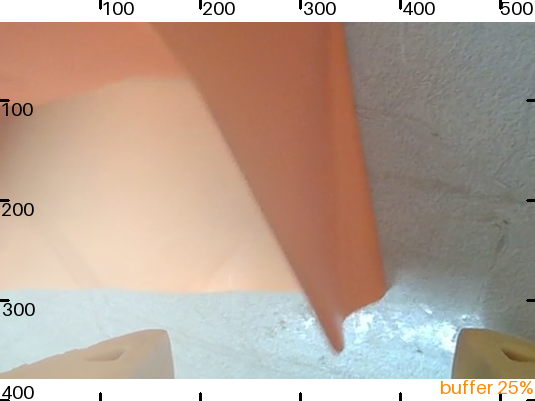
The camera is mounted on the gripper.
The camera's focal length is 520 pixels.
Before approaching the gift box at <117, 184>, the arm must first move 0.055 meters to the left and 0.003 meters up.
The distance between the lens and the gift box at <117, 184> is 0.144 meters.
